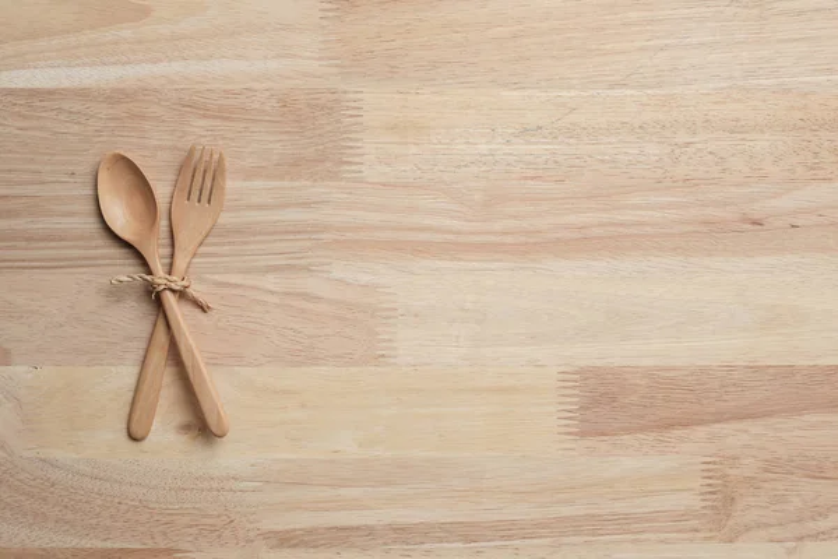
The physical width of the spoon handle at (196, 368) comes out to 1.1 cm.
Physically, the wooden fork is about 17.1 cm in length.
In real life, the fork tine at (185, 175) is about 3.2 cm long.
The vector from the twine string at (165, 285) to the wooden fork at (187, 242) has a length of 2.8 cm.
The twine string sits 75.9 cm from the camera.
